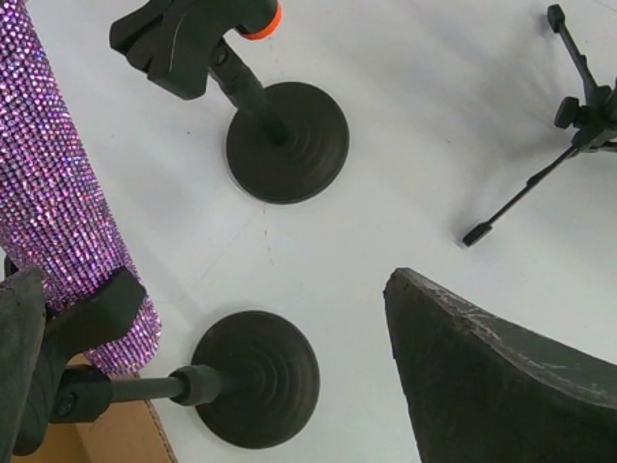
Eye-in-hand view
depth of the point at [264, 462]
Use centimeters. No need to be exact. Say it as you would aloud.
Answer:
Forty-eight centimetres.
depth of the point at [276, 88]
Use centimeters. No need to be exact. Say it as you would aloud.
Answer:
Fifty-three centimetres.
depth of the point at [518, 251]
Use centimeters. No need to be exact. Say it as you would aloud.
Answer:
Forty-seven centimetres.
depth of the point at [407, 88]
Use centimeters. No need to be exact. Say it as you would aloud.
Answer:
Fifty-one centimetres.
depth of the point at [89, 396]
Use centimeters. No need to be exact. Say it as you would aloud.
Answer:
Twenty-four centimetres.
depth of the point at [606, 168]
Use centimeters. No need to be exact. Say it as you would aloud.
Answer:
Forty-seven centimetres.
How far off is the point at [96, 139] from whoever took this picture? Use centimeters. No need to be exact. Say it as you would aloud.
Answer:
Fifty-eight centimetres.
Please compute the straight-line distance between the point at [96, 139] and the point at [407, 88]. Use centimeters. No need to be exact. Say it as you would aloud.
Answer:
Thirty-one centimetres.
